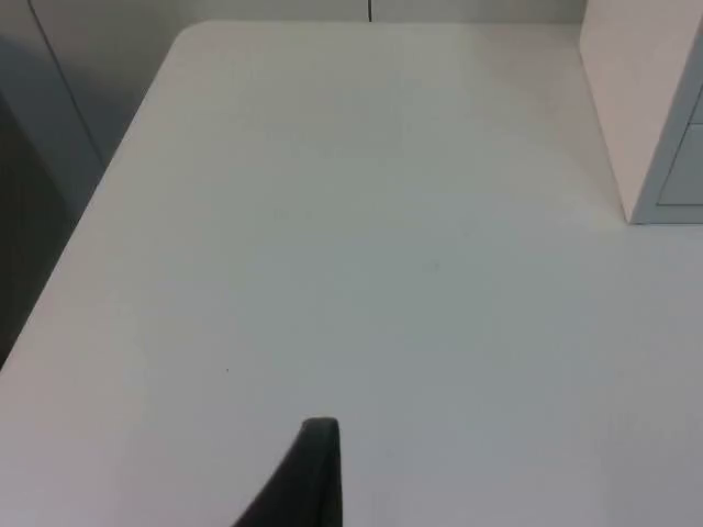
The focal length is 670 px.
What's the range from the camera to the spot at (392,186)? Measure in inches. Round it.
23

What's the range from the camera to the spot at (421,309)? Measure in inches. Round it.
19

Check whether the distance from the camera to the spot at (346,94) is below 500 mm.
No

